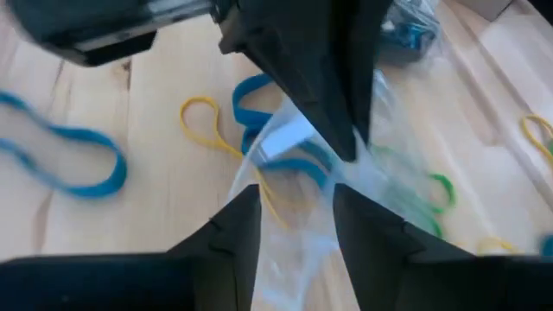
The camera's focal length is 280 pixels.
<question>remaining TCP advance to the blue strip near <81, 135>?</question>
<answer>9.6 cm</answer>
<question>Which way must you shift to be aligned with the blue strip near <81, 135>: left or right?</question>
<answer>left</answer>
